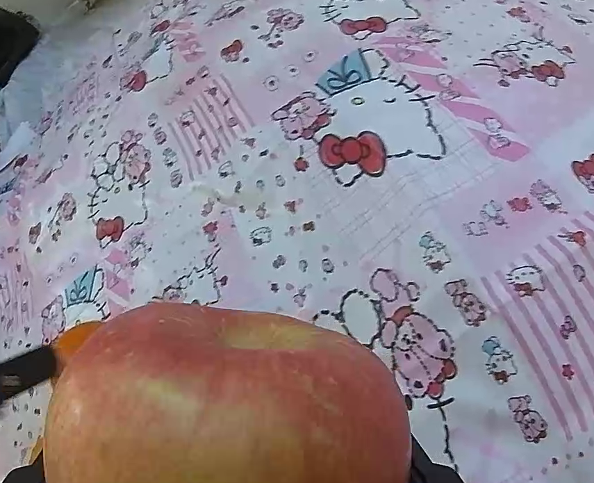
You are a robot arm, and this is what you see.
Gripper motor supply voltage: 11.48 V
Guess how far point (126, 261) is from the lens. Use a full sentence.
The estimated depth of point (126, 261) from the camera is 38.9 centimetres.

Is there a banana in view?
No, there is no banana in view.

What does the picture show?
A red and yellow apple is close to the camera, above a pink and white fabric printed with cartoon cats and red bows, with part of something orange behind it.

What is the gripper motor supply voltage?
The gripper motor supply voltage is 11.48 V.

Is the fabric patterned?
Yes, the fabric has a printed pattern.

